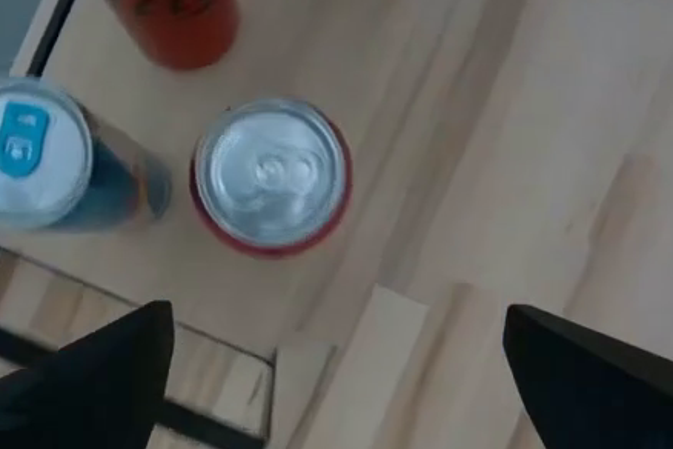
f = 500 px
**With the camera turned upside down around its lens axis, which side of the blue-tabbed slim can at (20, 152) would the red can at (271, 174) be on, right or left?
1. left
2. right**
1. left

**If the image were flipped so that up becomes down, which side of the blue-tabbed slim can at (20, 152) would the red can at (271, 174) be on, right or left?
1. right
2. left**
1. right

